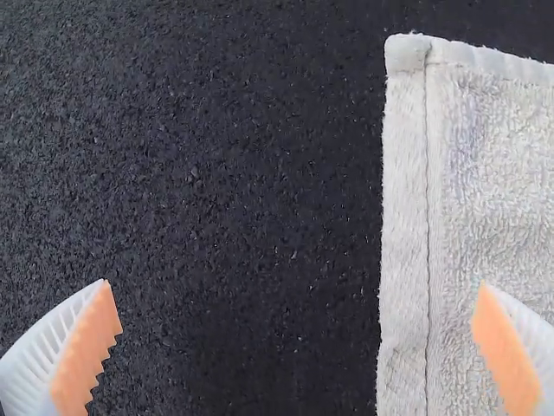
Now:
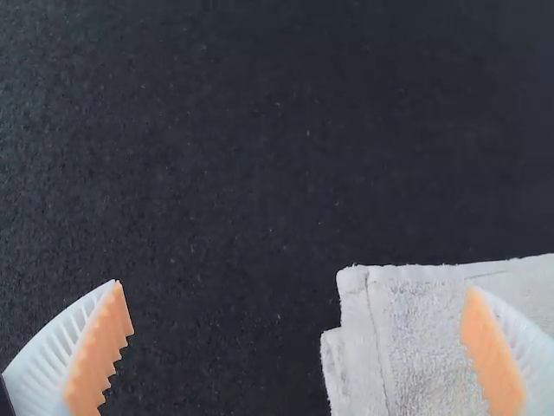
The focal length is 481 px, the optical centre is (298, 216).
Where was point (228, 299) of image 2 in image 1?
out of view
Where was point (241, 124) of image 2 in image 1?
[260, 351]
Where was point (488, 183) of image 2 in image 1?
out of view
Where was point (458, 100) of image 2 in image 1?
out of view
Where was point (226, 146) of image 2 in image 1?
[233, 392]
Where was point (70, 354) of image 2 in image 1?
on the gripper
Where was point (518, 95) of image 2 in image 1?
out of view
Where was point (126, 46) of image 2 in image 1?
[67, 160]
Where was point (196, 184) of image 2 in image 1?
out of view
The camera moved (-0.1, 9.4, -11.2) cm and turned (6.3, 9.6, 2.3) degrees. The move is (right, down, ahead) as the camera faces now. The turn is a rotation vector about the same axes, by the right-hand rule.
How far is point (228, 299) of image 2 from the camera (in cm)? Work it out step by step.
In image 1: out of view, so can't triangulate
Estimated depth ≈ 20.2 cm
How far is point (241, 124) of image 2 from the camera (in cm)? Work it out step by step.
In image 1: (260, 351)
Lens distortion: small
Corrected for the turn = (260, 351) rotated by (-6.3, -9.6, -2.3) degrees = (181, 418)
Parallax in y = 418 - 124 = 294 px
Pixels from centre = 418 - 216 = 202 px
Depth = (focal length · move down - pixels from centre · move ahead) / parallax = (481 · 9.4 - 202 · (-11.2)) / 294 = (4521.4 - (-2262.4)) / 294 = 6783.8 / 294 = 23.1 cm
